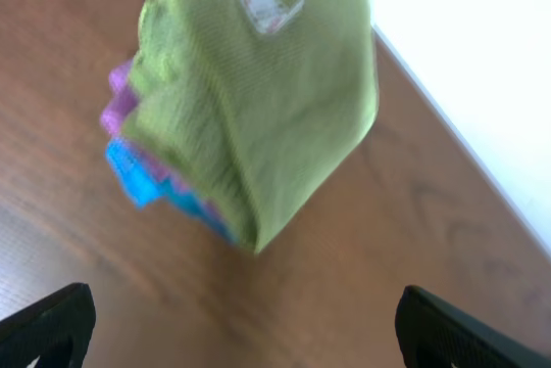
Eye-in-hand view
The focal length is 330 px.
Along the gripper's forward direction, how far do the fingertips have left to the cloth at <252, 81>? Approximately 0.097 m
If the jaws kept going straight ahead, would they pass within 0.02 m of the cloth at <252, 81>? No
